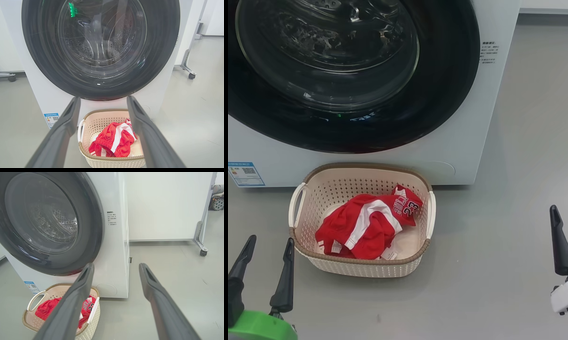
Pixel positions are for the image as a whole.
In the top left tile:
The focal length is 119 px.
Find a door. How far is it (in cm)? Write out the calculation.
Position in the image: (43, 66)
Opposite edges: (27, 47), (174, 47)
Apparent size = 174 − 27 = 147 px
Actual size ≈ 47.9 cm
Distance from the camera = focal length × actual size / apparent size = 119 × 47.9 / 147 = 38.8 cm
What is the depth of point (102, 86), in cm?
46.4
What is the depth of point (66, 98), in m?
0.528
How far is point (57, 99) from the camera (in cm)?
53.1
